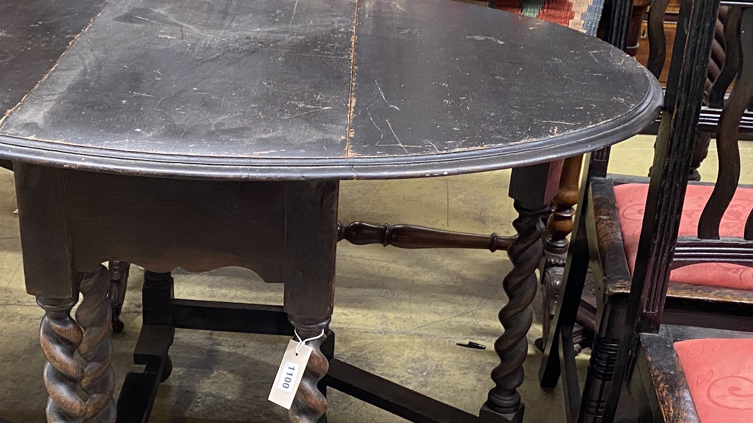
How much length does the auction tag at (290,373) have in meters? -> 0.08 meters
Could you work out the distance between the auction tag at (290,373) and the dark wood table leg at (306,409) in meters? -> 0.07 meters
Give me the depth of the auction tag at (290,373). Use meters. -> 1.90 meters
